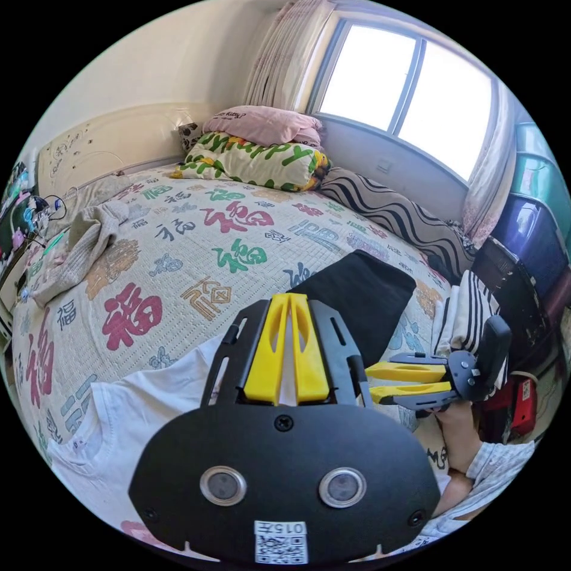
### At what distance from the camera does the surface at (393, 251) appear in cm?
Approx. 59.9 centimeters

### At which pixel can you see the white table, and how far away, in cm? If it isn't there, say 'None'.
None

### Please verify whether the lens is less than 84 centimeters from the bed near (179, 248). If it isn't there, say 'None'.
Yes

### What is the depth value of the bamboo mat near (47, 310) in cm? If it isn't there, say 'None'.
None

